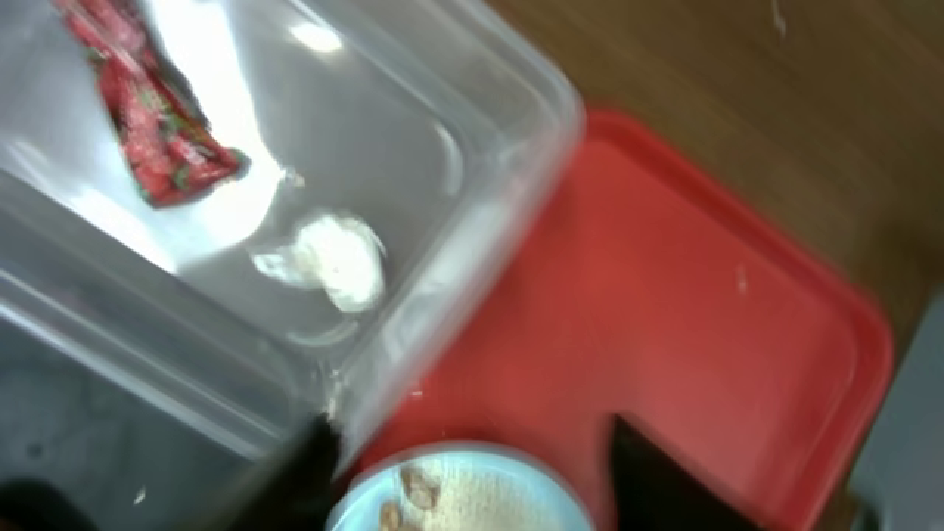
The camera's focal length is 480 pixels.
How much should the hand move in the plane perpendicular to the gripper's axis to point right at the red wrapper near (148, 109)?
left: 16.7 centimetres, up: 3.7 centimetres
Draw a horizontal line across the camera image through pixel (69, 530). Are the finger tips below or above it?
above
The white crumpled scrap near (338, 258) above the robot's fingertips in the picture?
yes
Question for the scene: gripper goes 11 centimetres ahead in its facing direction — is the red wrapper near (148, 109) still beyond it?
yes
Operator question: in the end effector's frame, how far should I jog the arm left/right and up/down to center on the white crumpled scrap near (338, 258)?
left: 6.8 centimetres, down: 3.2 centimetres
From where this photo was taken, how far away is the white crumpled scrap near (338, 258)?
24.5 centimetres
